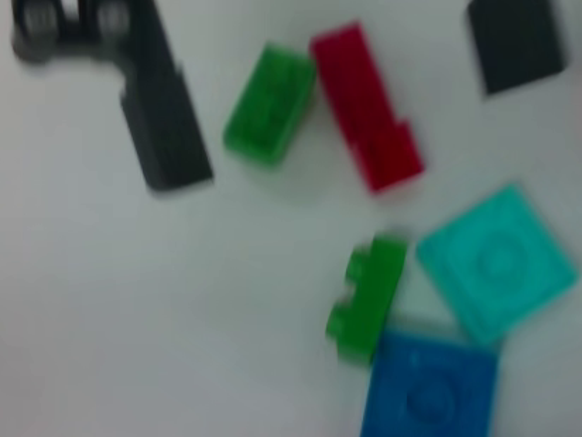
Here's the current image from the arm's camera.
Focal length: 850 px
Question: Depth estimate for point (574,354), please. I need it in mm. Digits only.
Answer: 228

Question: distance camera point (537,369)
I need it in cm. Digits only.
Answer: 22.7

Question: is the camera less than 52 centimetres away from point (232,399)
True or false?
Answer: True.

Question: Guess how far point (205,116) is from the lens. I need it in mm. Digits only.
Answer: 256

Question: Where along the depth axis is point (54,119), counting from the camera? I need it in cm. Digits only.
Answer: 25.7

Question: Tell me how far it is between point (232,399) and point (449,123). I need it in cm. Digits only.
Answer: 10.1

